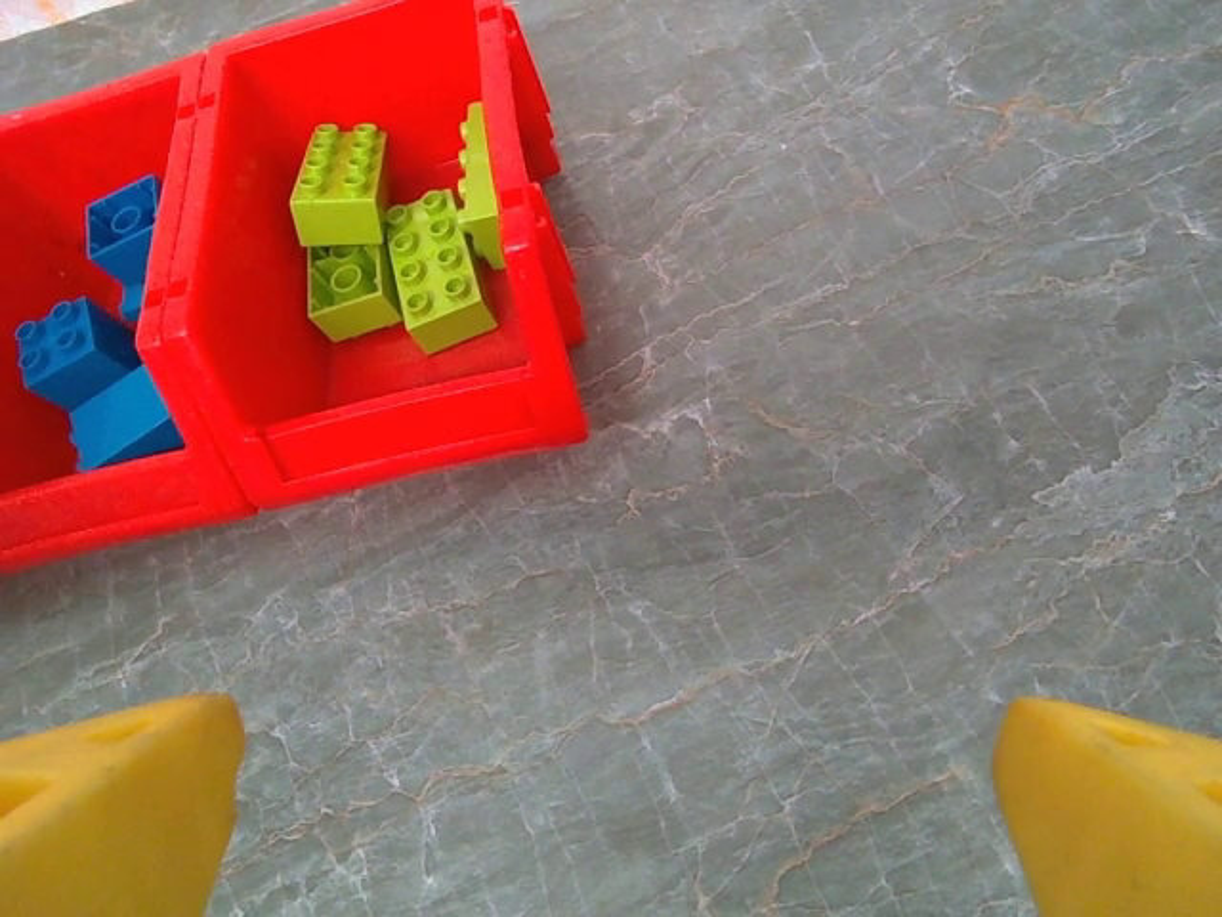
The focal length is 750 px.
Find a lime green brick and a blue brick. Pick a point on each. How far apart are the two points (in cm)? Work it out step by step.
Lime green brick: at (337, 201), depth ≈ 28.0 cm
Blue brick: at (73, 352), depth ≈ 29.1 cm
Gap across the image ≈ 12.2 cm
Depth gap = 29.1 - 28.0 = 1.1 cm
Straight-line distance = √(gap across the image² + depth gap²) = √(12.2² + 1.1²) = 12.2 cm
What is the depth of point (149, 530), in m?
0.264
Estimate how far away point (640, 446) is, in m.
0.268
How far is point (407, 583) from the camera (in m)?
0.267
